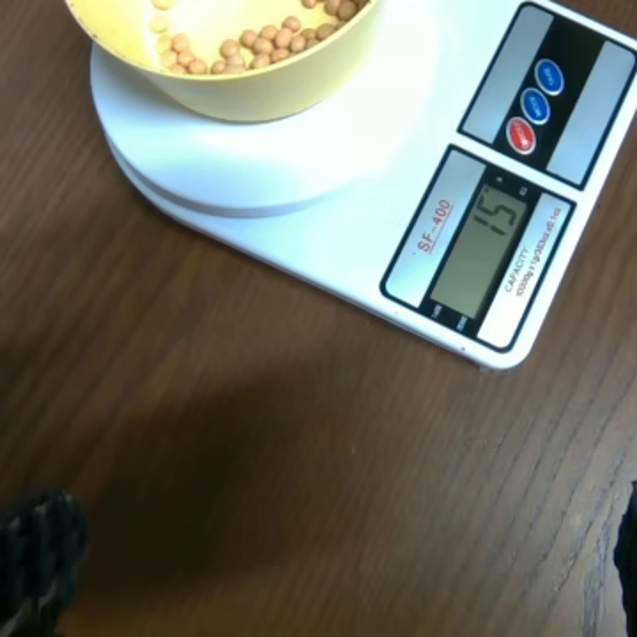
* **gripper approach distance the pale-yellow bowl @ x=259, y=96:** 0.136 m
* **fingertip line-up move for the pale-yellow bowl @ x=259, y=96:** 0.032 m left, 0.055 m up
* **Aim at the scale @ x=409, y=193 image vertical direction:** up
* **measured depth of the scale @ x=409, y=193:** 0.226 m
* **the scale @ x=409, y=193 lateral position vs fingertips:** 0.021 m right
